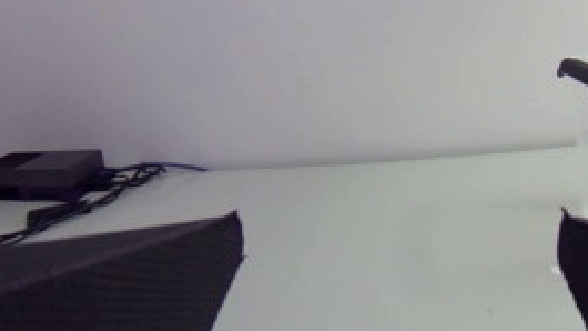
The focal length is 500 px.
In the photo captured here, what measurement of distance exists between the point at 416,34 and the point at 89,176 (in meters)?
0.590

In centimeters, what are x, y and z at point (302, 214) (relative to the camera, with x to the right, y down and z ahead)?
(1.0, 6.2, 64.1)

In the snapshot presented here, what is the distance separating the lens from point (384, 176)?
732mm

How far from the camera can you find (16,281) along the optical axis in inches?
2.06

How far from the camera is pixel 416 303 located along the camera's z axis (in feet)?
1.363

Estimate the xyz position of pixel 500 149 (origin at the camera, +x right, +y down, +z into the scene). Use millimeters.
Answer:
(332, -21, 765)

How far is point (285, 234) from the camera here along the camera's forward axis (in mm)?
588

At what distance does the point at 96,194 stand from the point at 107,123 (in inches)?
5.83

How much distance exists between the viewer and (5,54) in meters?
0.879

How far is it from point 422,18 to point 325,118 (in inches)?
8.68

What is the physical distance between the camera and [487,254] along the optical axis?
18.44 inches

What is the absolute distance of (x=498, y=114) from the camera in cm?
74.7

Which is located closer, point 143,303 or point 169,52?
point 143,303

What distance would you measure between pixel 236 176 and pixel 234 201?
0.107m

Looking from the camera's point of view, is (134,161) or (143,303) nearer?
(143,303)

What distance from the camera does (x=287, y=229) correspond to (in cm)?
59.7

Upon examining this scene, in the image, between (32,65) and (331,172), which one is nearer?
(331,172)

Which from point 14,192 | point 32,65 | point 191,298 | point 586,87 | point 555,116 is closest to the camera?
point 191,298

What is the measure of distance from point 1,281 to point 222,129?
0.794m

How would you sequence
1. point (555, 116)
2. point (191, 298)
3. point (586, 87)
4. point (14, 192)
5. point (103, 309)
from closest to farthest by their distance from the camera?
point (103, 309) < point (191, 298) < point (586, 87) < point (555, 116) < point (14, 192)

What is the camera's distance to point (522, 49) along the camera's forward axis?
0.708 m

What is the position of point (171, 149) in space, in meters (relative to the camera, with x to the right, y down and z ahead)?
(-0.215, -0.023, 0.867)

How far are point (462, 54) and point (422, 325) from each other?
0.485 meters
